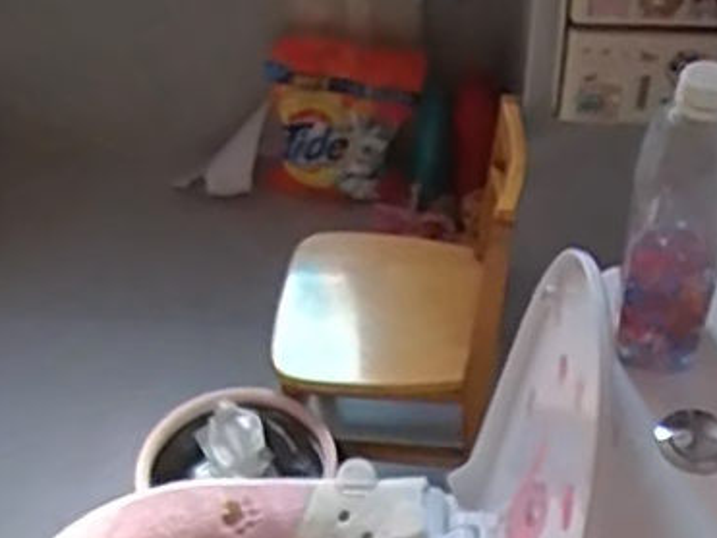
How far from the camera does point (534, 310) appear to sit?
99.1 centimetres

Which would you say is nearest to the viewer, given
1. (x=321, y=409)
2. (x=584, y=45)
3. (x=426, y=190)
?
(x=584, y=45)

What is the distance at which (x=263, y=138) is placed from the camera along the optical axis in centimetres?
234.0

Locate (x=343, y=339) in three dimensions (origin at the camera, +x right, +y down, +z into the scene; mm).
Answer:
(-25, 117, 1816)

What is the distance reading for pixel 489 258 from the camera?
137.7cm

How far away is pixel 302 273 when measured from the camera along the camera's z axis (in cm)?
178.8

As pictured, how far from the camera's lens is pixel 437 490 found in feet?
4.11

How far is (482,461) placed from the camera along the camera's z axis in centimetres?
119.0

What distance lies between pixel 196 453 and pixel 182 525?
1.120 ft

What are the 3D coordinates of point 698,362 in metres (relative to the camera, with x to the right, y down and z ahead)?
(0.277, 0.076, 0.890)

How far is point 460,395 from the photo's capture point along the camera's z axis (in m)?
1.52

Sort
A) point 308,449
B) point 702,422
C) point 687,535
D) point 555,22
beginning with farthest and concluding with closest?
1. point 308,449
2. point 555,22
3. point 702,422
4. point 687,535

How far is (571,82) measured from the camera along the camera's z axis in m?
1.23

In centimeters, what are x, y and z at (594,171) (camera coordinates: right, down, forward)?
(32.5, -13.4, 151.3)

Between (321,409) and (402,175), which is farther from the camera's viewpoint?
(402,175)

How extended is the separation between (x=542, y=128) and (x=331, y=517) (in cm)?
59.4

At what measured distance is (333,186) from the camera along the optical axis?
2369 mm

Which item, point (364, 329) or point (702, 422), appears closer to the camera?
point (702, 422)

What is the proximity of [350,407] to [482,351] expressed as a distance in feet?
1.17

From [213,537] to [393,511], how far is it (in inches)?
8.10

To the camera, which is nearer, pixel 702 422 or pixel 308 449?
pixel 702 422

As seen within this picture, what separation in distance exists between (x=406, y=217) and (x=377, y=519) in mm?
972

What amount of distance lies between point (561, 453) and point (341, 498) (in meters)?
0.41
